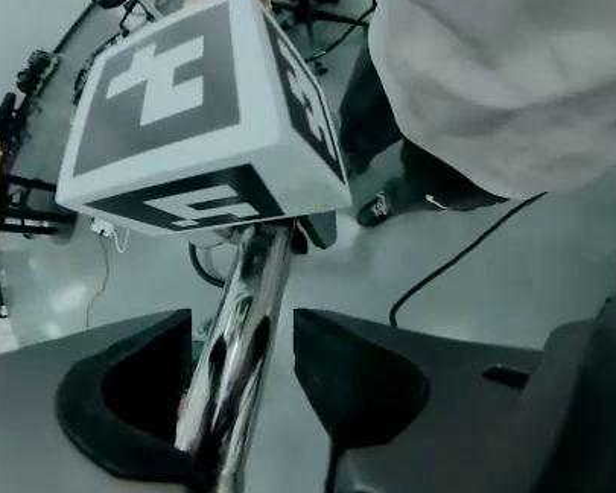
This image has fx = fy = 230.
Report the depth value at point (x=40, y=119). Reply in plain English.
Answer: The camera sees point (x=40, y=119) at a depth of 127.0 cm.
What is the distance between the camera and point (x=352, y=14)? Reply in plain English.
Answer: The depth of point (x=352, y=14) is 99.7 cm.
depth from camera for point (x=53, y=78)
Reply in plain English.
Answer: The distance from the camera to point (x=53, y=78) comes out to 122.8 cm.
